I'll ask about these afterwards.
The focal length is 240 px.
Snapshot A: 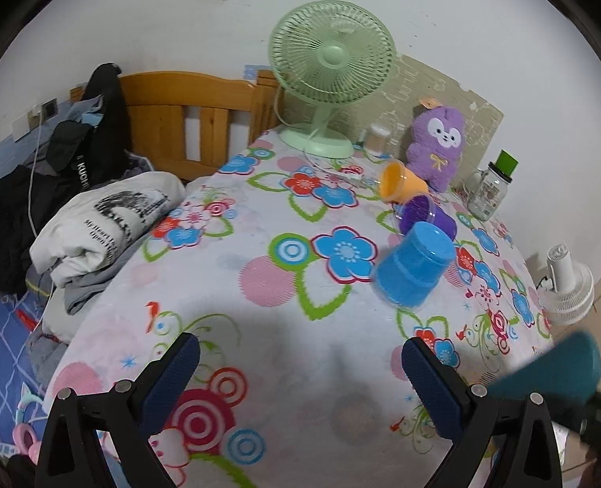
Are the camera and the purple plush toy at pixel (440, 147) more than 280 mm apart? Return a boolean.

True

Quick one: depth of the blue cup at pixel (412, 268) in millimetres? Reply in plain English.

The camera depth at the blue cup at pixel (412, 268) is 213 mm.

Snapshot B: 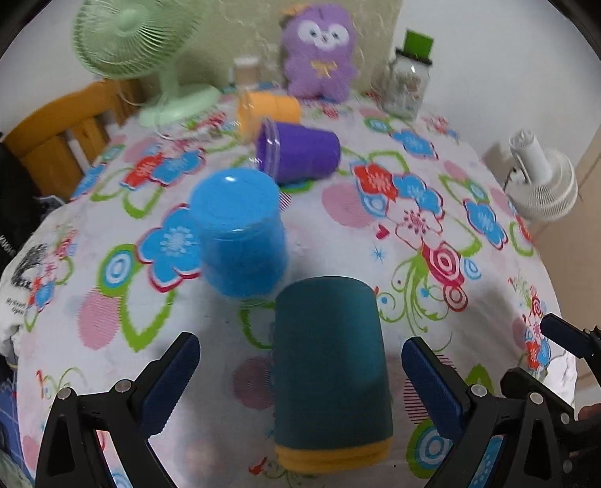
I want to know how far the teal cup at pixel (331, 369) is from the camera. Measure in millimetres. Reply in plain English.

Seen from the camera, the teal cup at pixel (331, 369) lies at a depth of 102 mm.

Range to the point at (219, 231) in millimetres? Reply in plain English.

The depth of the point at (219, 231) is 119 mm.

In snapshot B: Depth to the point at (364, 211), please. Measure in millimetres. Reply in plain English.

The estimated depth of the point at (364, 211) from the camera is 240 mm.

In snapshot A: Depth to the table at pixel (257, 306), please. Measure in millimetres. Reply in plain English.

From the lens, the table at pixel (257, 306) is about 211 mm away.

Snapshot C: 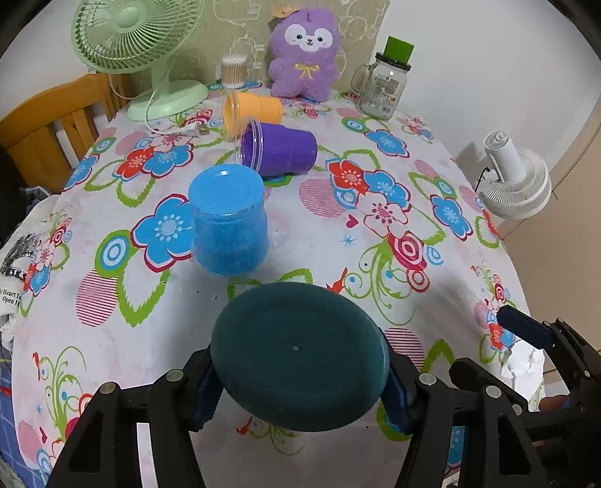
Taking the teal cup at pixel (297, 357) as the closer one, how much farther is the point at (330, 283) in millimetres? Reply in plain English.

The additional distance from the camera to the point at (330, 283), beyond the teal cup at pixel (297, 357), is 148 mm.

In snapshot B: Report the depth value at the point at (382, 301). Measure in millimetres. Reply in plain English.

The depth of the point at (382, 301) is 186 mm.

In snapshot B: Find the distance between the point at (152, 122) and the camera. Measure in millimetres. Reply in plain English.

The camera depth at the point at (152, 122) is 334 mm.

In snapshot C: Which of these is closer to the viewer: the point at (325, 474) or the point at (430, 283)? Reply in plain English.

Weighing the point at (325, 474) against the point at (430, 283) for camera distance, the nearer is the point at (325, 474).

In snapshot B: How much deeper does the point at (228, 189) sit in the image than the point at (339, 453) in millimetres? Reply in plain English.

The point at (228, 189) is farther from the camera than the point at (339, 453) by 57 mm.

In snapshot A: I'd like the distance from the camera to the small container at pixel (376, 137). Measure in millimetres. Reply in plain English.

The estimated depth of the small container at pixel (376, 137) from the camera is 536 mm.

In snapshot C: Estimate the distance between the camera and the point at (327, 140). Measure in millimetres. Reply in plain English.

Along the camera's viewing axis, the point at (327, 140) is 351 mm out.

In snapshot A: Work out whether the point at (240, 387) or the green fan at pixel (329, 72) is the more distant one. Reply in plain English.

Between the point at (240, 387) and the green fan at pixel (329, 72), the object deeper in the scene is the green fan at pixel (329, 72).

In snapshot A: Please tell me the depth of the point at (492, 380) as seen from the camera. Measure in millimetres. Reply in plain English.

The depth of the point at (492, 380) is 189 mm.

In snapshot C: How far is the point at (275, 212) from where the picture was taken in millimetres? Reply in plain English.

Measured from the camera, the point at (275, 212) is 253 mm away.

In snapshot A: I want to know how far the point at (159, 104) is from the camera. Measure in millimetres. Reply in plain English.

From where the picture was taken, the point at (159, 104) is about 573 mm away.

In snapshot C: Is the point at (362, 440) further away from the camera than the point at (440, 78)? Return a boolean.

False

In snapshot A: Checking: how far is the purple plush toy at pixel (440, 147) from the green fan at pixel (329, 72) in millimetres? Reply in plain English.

A string stretched from the purple plush toy at pixel (440, 147) to the green fan at pixel (329, 72) would measure 303 mm.

